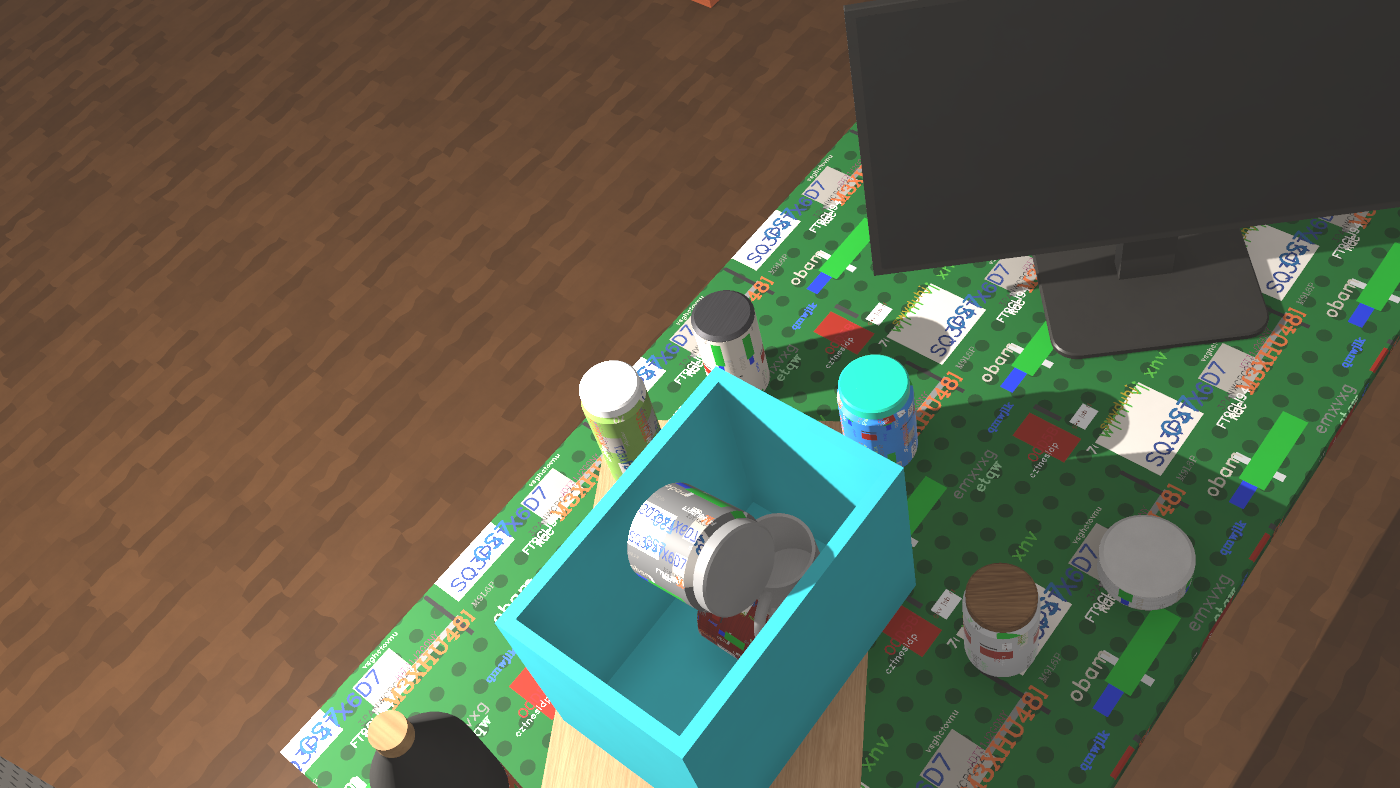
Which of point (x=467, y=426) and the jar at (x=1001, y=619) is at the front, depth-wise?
Of point (x=467, y=426) and the jar at (x=1001, y=619), the camera is closer to the jar at (x=1001, y=619).
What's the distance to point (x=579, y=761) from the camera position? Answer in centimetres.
From the viewpoint of this photo, point (x=579, y=761) is 126 cm away.
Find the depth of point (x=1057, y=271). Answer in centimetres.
The camera sees point (x=1057, y=271) at a depth of 147 cm.
